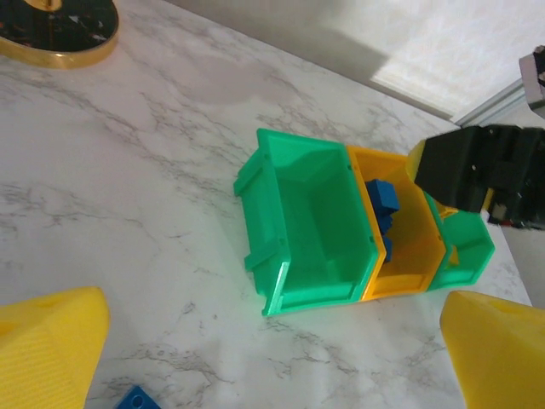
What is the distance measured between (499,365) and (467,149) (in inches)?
7.66

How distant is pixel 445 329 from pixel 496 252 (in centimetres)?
65.8

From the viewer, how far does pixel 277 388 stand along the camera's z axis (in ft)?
1.043

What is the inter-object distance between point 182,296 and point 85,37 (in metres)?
0.296

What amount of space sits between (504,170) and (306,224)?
0.240 meters

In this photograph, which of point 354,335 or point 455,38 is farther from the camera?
point 455,38

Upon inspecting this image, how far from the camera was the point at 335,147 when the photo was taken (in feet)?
1.287

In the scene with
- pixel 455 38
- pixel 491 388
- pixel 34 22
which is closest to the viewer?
pixel 491 388

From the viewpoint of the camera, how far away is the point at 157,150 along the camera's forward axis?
0.365 metres

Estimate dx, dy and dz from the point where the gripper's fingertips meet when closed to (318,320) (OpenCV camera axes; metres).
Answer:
(0.052, 0.102, 0.278)

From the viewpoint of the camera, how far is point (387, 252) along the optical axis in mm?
419

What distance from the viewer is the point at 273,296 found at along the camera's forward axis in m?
0.306

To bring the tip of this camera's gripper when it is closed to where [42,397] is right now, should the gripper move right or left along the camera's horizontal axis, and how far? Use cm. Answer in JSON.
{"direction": "left", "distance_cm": 5.0}

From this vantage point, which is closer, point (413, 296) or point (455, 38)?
point (413, 296)

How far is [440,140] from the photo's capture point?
0.247 m

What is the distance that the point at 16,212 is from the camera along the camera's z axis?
0.902 ft

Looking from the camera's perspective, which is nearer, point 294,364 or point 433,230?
point 294,364

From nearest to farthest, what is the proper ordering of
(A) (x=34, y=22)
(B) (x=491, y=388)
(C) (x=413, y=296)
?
1. (B) (x=491, y=388)
2. (A) (x=34, y=22)
3. (C) (x=413, y=296)

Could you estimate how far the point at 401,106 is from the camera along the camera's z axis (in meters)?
0.688

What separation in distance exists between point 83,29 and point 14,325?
391 mm

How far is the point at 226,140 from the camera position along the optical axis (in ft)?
1.376

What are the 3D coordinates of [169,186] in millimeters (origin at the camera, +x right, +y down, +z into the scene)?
(-108, -18, 355)

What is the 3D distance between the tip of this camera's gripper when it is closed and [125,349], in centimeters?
23.2

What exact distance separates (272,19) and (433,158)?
0.415 m

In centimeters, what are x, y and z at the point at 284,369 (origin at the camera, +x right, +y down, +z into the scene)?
(1.3, 16.5, 33.0)

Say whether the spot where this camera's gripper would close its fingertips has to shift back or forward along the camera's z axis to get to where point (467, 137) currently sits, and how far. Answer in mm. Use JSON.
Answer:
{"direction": "forward", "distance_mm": 136}

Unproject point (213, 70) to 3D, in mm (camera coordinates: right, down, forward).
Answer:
(-81, -184, 461)
